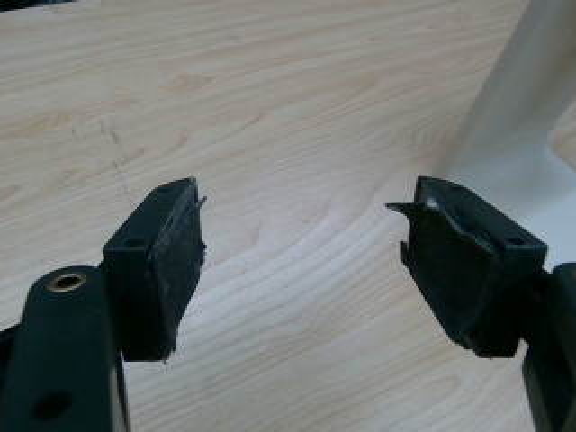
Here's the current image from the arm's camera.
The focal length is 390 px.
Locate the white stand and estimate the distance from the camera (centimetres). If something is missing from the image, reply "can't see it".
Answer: (528, 162), 28.3 cm
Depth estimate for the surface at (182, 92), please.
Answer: Around 32.2 cm.
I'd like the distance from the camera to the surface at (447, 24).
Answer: Around 43.3 cm.
